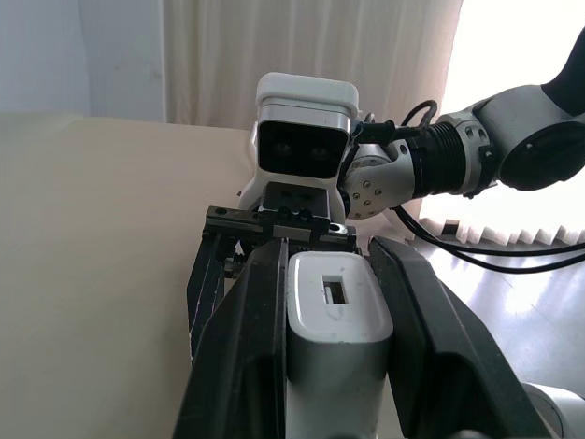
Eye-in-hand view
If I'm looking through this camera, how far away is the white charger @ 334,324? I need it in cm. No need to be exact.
7 centimetres
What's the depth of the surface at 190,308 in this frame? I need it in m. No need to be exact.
0.16 metres
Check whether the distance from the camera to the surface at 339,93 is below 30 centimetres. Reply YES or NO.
YES
